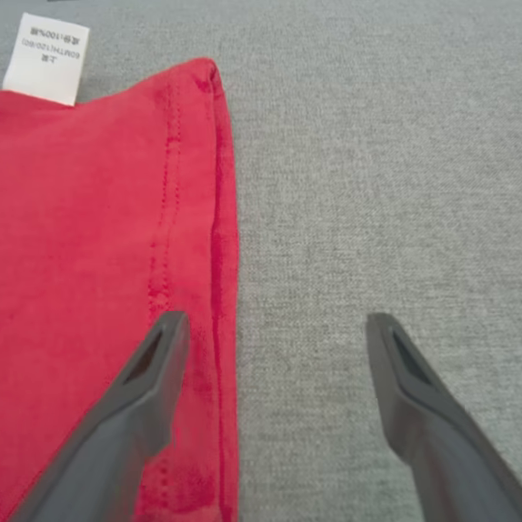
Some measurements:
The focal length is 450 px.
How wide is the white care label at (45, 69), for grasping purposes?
2.5 cm
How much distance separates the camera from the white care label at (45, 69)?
17.2 cm
